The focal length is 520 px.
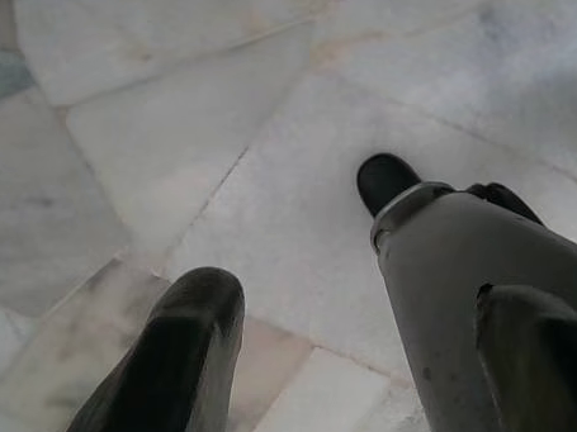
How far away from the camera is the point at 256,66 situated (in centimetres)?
62.3

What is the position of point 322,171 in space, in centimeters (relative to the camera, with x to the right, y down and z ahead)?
(4.3, -5.3, 63.3)

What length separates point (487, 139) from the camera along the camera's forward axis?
601 millimetres

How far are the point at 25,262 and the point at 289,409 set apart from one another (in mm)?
418

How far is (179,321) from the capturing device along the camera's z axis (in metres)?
0.074

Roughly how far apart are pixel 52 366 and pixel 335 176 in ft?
1.624

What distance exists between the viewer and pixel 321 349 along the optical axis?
2.206 ft

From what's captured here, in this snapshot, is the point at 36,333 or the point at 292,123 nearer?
the point at 292,123

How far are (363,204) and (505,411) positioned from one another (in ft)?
1.807

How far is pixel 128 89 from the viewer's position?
65.1 centimetres

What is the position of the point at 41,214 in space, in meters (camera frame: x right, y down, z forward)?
(-0.330, -0.001, 0.701)

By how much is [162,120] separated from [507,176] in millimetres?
427

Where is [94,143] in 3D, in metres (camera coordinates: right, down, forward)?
(-0.246, -0.091, 0.670)

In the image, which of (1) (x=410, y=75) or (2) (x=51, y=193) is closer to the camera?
(1) (x=410, y=75)

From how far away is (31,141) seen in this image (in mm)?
684

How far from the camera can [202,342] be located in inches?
2.74

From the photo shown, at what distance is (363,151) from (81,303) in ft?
1.433

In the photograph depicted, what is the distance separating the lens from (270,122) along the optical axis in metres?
0.632

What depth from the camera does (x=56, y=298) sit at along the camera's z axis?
721 millimetres

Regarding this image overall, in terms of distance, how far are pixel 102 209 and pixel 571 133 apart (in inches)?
23.24
